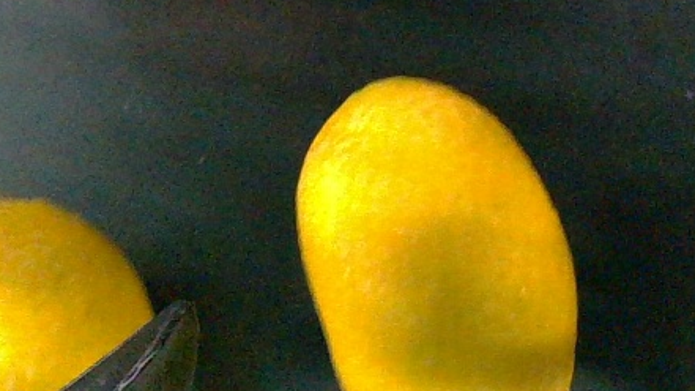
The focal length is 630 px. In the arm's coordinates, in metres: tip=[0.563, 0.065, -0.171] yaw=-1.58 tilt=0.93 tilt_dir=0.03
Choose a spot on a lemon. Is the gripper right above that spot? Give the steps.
Lemon: pixel (437, 281)
Where the gripper would land: (444, 338)
Offset right in the picture ≈ -0.001 m
Offset up in the picture ≈ 0.009 m
Picture right, in the arm's axes = (cos(yaw), sin(yaw)) = (cos(-1.58), sin(-1.58)) = (-0.009, -1.000)
Picture up, in the arm's axes = (-sin(yaw), cos(yaw)) = (1.000, -0.009)
Move = offset right * picture right + offset up * picture up = -0.001 * (-0.009, -1.000) + 0.009 * (1.000, -0.009) = (0.009, 0.001) m
Target = tip + move = (0.563, 0.065) + (0.009, 0.001) = (0.572, 0.066) m
Length of the move = sqrt(0.009^2 + 0.001^2) = 0.009 m
Lined up (within 0.02 m)? 0.009 < 0.02, so yes
